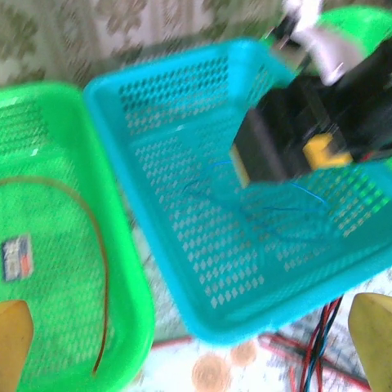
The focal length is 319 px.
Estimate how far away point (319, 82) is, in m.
0.22
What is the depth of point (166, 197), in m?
0.43
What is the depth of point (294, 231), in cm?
40.9
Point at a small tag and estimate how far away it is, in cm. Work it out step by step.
Pixel: (18, 256)
Edges: (2, 259), (31, 256)
Apparent size = √((31 − 2)² + (259 − 256)²) = 29 px
Physical size ≈ 3.5 cm
Depth = focal length × physical size / apparent size = 319 × 3.5 / 29 = 38.5 cm
